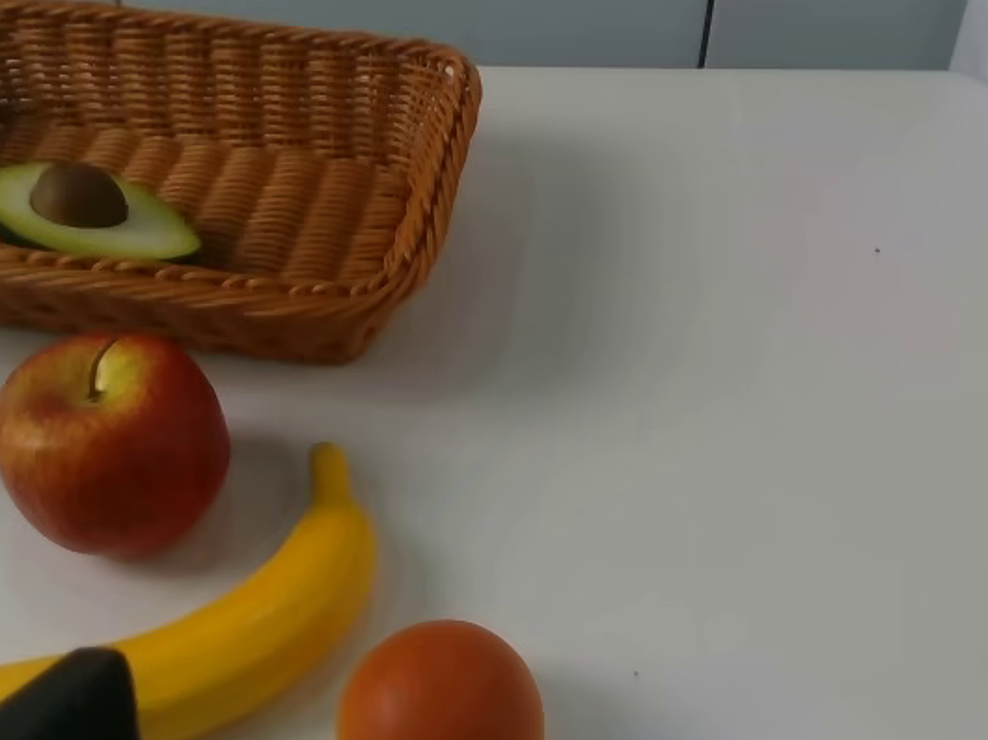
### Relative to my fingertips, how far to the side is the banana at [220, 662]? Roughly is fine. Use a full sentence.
The left/right gap between the gripper fingers and the banana at [220, 662] measures 0.11 meters left.

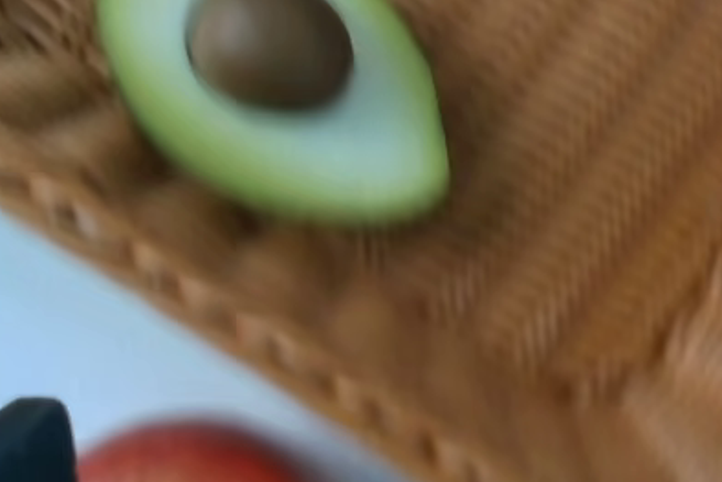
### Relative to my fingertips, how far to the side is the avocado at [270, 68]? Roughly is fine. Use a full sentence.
The left/right gap between the gripper fingers and the avocado at [270, 68] measures 0.05 meters left.

